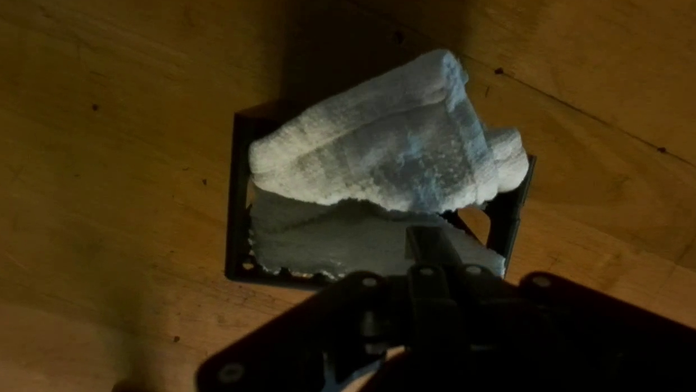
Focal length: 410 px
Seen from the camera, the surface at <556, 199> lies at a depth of 327 mm.
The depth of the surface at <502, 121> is 310 mm.
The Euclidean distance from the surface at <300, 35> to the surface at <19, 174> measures 243 mm.
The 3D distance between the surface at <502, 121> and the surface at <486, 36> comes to 62 mm.
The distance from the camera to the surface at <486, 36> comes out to 293 mm.
